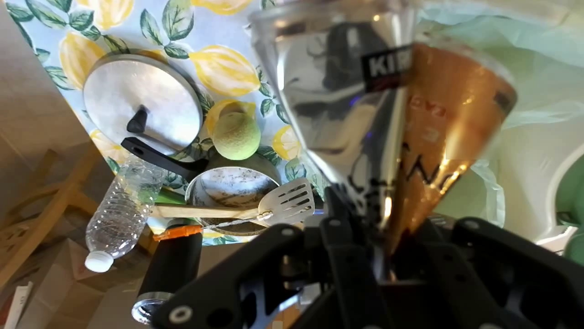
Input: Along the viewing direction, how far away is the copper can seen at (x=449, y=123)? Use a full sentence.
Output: Looking through the camera, the copper can seen at (x=449, y=123) is about 0.116 m away.
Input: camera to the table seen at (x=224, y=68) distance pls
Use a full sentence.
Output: In this image, the depth of the table seen at (x=224, y=68) is roughly 0.443 m.
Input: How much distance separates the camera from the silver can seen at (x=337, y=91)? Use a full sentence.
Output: Relative to the camera, the silver can seen at (x=337, y=91) sits at a depth of 0.121 m.
